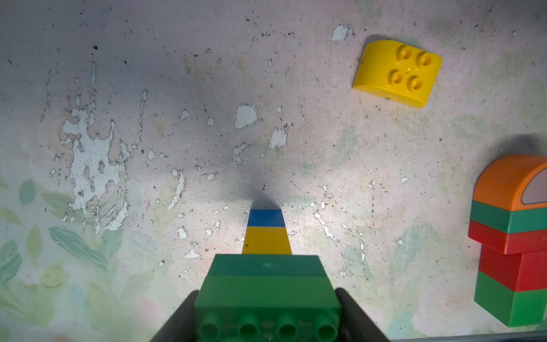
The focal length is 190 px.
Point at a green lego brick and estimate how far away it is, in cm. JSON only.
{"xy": [228, 264], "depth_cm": 8.6}
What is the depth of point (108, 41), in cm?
15.9
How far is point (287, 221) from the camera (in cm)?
19.4
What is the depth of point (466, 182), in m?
0.185
